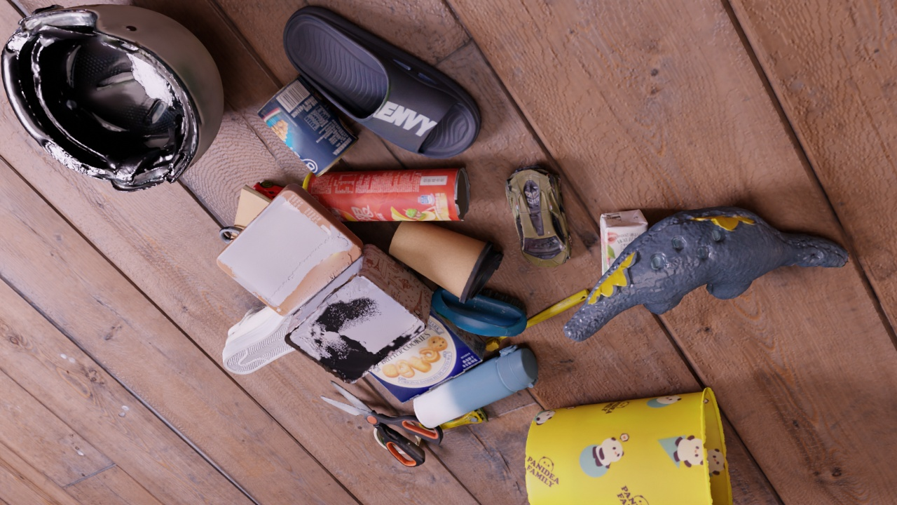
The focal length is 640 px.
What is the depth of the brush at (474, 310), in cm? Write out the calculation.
Edge pixels: (432, 299), (526, 327)
Physical span across the view ≈ 14.1 cm
Apparent span = √((526 − 432)² + (327 − 299)²) = 98 px
Depth = focal length × physical span ÷ apparent span = 640 × 14.1 ÷ 98 = 92.1 cm
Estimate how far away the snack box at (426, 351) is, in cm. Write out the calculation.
Edge pixels: (394, 397), (464, 330)
Physical span across the view ≈ 15.1 cm
Apparent span = √((464 − 394)² + (397 − 330)²) = 97 px
Depth = focal length × physical span ÷ apparent span = 640 × 15.1 ÷ 97 = 99.6 cm
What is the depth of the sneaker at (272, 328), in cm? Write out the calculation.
Edge pixels: (223, 348), (341, 284)
Physical span across the view ≈ 21.3 cm
Apparent span = √((341 − 223)² + (348 − 284)²) = 134 px
Depth = focal length × physical span ÷ apparent span = 640 × 21.3 ÷ 134 = 101.7 cm
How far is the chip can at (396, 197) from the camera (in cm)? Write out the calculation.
Edge pixels: (302, 188), (468, 184)
Physical span across the view ≈ 22.1 cm
Apparent span = √((468 − 302)² + (188 − 184)²) = 166 px
Depth = focal length × physical span ÷ apparent span = 640 × 22.1 ÷ 166 = 85.2 cm
